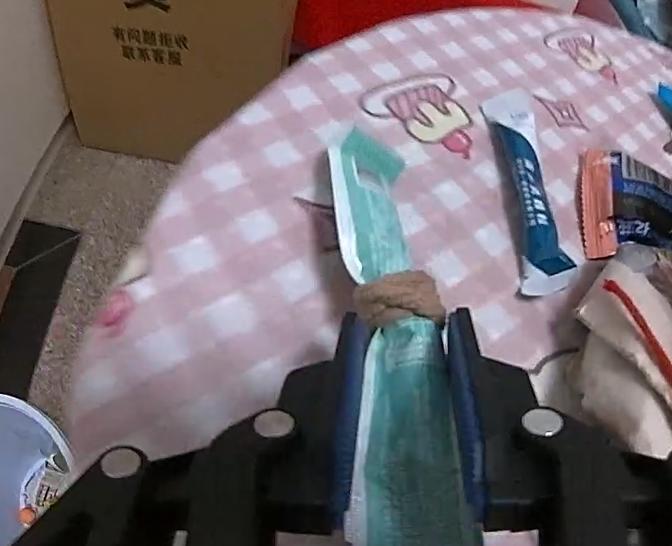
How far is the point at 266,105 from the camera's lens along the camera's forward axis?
199 mm

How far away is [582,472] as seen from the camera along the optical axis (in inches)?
2.46

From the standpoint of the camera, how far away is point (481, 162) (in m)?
0.20

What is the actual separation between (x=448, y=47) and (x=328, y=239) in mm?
141

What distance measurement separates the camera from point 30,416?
0.51m

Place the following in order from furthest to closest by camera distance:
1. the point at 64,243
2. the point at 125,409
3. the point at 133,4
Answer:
1. the point at 64,243
2. the point at 133,4
3. the point at 125,409

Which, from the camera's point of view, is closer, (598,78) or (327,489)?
(327,489)

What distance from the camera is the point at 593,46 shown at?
0.899ft

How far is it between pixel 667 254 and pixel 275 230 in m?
0.14

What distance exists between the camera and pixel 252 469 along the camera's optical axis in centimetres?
7.1

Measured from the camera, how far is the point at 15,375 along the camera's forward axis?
2.504 ft

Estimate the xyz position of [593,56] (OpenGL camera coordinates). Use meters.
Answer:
(0.162, 0.135, -0.267)

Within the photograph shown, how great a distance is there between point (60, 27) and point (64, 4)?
0.06 m

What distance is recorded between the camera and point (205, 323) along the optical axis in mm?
150

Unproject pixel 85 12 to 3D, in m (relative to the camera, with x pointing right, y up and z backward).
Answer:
(-0.460, 0.432, -0.721)

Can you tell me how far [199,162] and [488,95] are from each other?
0.464ft

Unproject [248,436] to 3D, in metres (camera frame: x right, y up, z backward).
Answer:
(-0.014, -0.027, -0.077)

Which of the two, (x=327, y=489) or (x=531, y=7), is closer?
(x=327, y=489)

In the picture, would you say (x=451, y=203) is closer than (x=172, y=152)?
Yes

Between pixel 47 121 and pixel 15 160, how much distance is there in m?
0.13

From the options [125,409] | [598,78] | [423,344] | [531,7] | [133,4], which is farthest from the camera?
[531,7]

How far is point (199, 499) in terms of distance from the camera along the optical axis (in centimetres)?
6.4

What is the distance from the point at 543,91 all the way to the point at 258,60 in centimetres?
67.3
